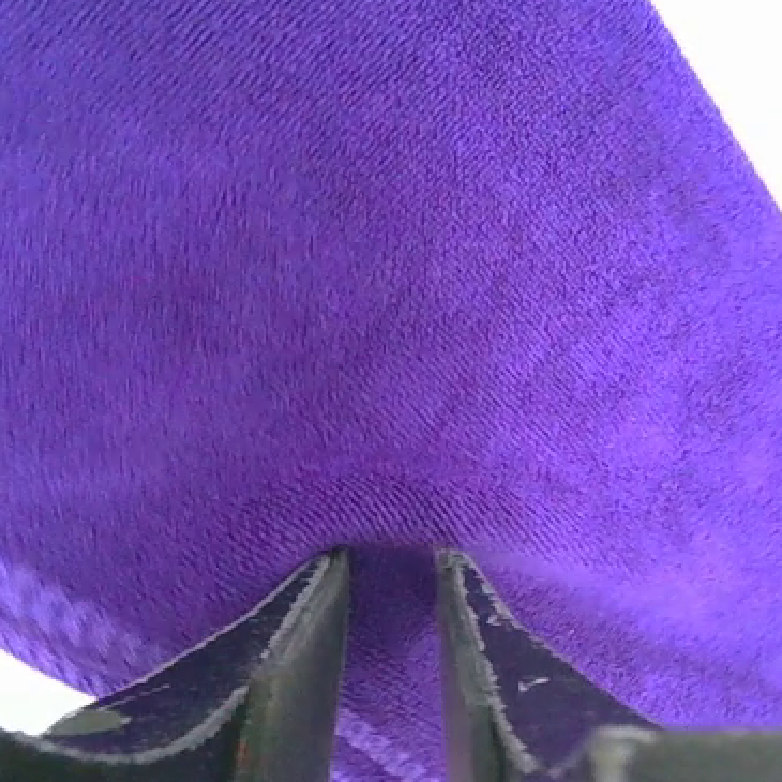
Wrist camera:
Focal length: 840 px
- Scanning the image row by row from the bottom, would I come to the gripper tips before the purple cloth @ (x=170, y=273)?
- Yes.
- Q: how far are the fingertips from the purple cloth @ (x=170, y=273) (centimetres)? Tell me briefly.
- 6.2 cm away.
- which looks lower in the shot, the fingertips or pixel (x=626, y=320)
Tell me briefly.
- In the shot, the fingertips appear lower than pixel (x=626, y=320).
